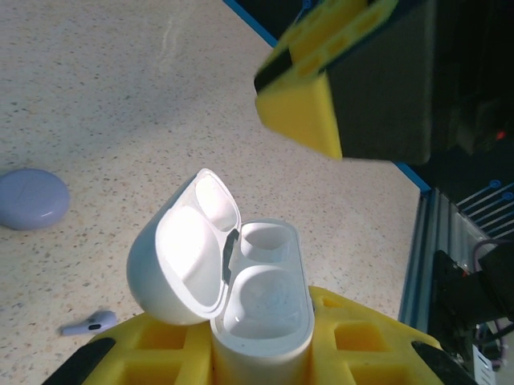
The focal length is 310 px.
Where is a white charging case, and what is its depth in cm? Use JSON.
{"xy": [260, 309], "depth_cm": 6.8}
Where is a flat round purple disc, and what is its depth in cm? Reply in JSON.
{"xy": [30, 198], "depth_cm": 22.4}
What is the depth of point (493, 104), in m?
0.108
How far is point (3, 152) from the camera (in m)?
0.250
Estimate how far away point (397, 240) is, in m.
0.486
